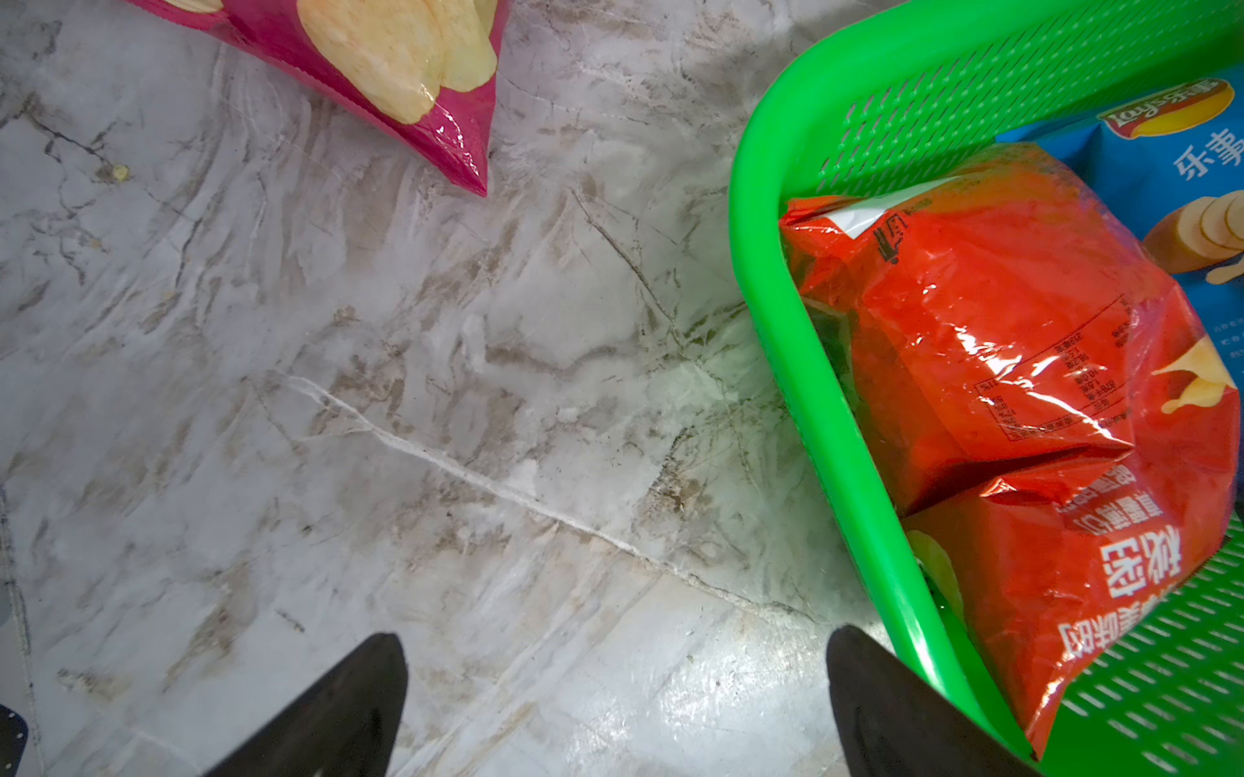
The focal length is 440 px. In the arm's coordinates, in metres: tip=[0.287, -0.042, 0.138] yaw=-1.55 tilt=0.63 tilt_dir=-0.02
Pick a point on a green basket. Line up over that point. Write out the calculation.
Green basket: at (904, 92)
Going straight down, the gripper lands at: (607, 553)
Gap right in the image: about 0.113 m
Gap up in the image: about 0.169 m
Image right, in the arm's axes = (cos(yaw), sin(yaw)) = (cos(-1.55), sin(-1.55)) = (0.021, -1.000)
Image up, in the arm's axes = (-sin(yaw), cos(yaw)) = (1.000, 0.021)
Move = gap right * image right + gap up * image up = 0.113 * (0.021, -1.000) + 0.169 * (1.000, 0.021) = (0.171, -0.109) m
New position = tip + move = (0.287, -0.042) + (0.171, -0.109) = (0.458, -0.151) m
Length of the move = sqrt(0.171^2 + (-0.109)^2) = 0.203 m
Lined up before the move (within 0.02 m)? 0.203 >= 0.02, so no
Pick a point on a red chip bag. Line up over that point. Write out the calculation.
Red chip bag: at (1038, 379)
Going straight down, the gripper lands at: (607, 553)
Gap right in the image: about 0.137 m
Gap up in the image: about 0.063 m
Image right, in the arm's axes = (cos(yaw), sin(yaw)) = (cos(-1.55), sin(-1.55)) = (0.021, -1.000)
Image up, in the arm's axes = (-sin(yaw), cos(yaw)) = (1.000, 0.021)
Move = gap right * image right + gap up * image up = 0.137 * (0.021, -1.000) + 0.063 * (1.000, 0.021) = (0.066, -0.136) m
New position = tip + move = (0.287, -0.042) + (0.066, -0.136) = (0.353, -0.178) m
Length of the move = sqrt(0.066^2 + (-0.136)^2) = 0.151 m
Lined up before the move (within 0.02 m)? 0.151 >= 0.02, so no
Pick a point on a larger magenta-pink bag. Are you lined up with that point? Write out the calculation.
Larger magenta-pink bag: at (399, 57)
Going straight down, the gripper lands at: (607, 553)
Gap right in the image: about -0.086 m
Gap up in the image: about 0.196 m
Image right, in the arm's axes = (cos(yaw), sin(yaw)) = (cos(-1.55), sin(-1.55)) = (0.021, -1.000)
Image up, in the arm's axes = (-sin(yaw), cos(yaw)) = (1.000, 0.021)
Move = gap right * image right + gap up * image up = -0.086 * (0.021, -1.000) + 0.196 * (1.000, 0.021) = (0.194, 0.090) m
New position = tip + move = (0.287, -0.042) + (0.194, 0.090) = (0.481, 0.048) m
Length of the move = sqrt(0.194^2 + 0.090^2) = 0.214 m
Lined up (within 0.02 m)? 0.214 >= 0.02, so no
